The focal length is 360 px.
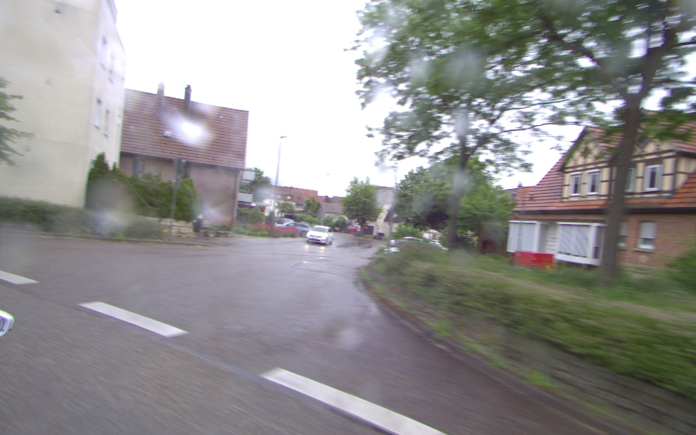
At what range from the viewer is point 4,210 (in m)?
9.88

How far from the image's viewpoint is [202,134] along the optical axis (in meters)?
30.2

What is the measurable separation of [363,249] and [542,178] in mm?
15870

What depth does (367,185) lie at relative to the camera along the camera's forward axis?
217 ft

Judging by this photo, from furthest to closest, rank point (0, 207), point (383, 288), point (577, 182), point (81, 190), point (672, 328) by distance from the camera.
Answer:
1. point (577, 182)
2. point (81, 190)
3. point (0, 207)
4. point (383, 288)
5. point (672, 328)

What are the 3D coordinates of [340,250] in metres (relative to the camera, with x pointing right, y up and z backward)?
(-0.67, -1.71, -27.30)

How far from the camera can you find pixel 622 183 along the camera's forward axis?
5.71 metres

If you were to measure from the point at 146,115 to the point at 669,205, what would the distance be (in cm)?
3512

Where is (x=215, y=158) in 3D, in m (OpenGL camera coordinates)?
(-10.94, 5.43, -29.19)

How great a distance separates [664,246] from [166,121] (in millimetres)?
34206

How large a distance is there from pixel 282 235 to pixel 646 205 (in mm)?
26052

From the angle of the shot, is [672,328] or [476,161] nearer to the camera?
[672,328]

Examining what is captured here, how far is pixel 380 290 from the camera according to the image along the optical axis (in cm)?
815

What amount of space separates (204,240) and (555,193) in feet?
76.7

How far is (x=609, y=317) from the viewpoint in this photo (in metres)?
3.51

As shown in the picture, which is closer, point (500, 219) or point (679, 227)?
point (679, 227)

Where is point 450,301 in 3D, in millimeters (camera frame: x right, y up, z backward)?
(1524, -1087, -5432)

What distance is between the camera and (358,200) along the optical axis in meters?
65.4

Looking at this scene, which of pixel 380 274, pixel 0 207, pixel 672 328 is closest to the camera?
pixel 672 328

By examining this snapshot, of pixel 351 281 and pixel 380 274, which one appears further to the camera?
pixel 351 281

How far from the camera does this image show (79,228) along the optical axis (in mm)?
11306

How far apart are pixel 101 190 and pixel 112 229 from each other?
5329 mm

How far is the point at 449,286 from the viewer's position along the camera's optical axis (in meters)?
5.58
